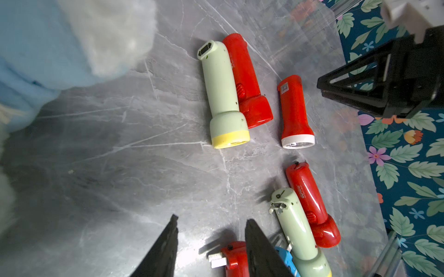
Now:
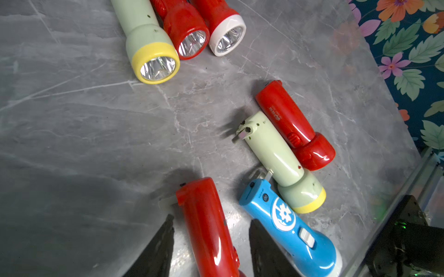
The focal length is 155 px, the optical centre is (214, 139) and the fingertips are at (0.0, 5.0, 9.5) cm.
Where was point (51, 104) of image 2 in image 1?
[143, 154]
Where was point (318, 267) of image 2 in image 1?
out of view
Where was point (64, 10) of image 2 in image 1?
[166, 71]
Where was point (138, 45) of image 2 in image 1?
[227, 128]
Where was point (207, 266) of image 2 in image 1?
out of view
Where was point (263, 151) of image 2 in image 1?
[290, 226]
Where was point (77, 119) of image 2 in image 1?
[159, 171]
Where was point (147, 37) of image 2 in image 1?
[236, 125]
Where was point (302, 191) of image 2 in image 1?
[315, 267]
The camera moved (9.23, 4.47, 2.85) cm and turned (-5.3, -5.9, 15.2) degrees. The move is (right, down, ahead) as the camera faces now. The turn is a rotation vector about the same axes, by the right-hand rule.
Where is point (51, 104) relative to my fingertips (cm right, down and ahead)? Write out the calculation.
Match in image 1: (143, 154)
Lens distortion: small
Without the rotation = (143, 154) rotated by (5.3, 5.9, -15.2) degrees = (166, 155)
Parallax in x = 166 − 51 = 115 px
Pixels from centre = 166 − 214 = -48 px
Depth = (focal length × move right − pixels from centre × move ahead) ÷ parallax = (155 × 9.23 − (-48) × 2.85) ÷ 115 = (1430.65 − (-136.8)) ÷ 115 = 1567.45 ÷ 115 = 13.6 cm
Right of the camera ≈ -14.3 cm
Down from the camera ≈ -2.9 cm
Offset = (right, down, depth) − fingertips = (-14.3, -2.9, 13.6) − (0.0, 5.0, 9.5) = (-14.3, -7.9, 4.1) cm
Would the fingertips close on that exact spot? no
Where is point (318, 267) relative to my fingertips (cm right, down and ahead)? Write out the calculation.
Match in image 1: out of view, so can't triangulate
Depth ≈ 16.3 cm
Right of the camera ≈ 10.9 cm
Down from the camera ≈ 12.6 cm
Offset = (right, down, depth) − fingertips = (10.9, 12.6, 16.3) − (0.0, 5.0, 9.5) = (10.9, 7.6, 6.8) cm
Would the fingertips close on that exact spot? no
